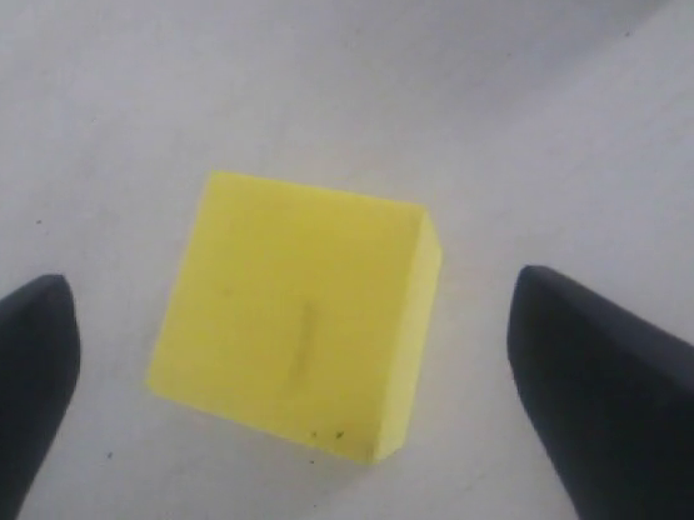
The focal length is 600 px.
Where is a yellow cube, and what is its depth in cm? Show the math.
Pixel: (295, 326)
Edge pixels: (268, 431), (342, 193)
Apparent span = sqrt((342 - 268)^2 + (431 - 193)^2) = 249 px
Physical span: about 5.8 cm
Depth = focal length * physical span / apparent span = 600 * 5.8 / 249 = 14.0 cm
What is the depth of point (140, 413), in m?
0.214
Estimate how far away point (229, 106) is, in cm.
24.7
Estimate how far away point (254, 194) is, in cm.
16.0
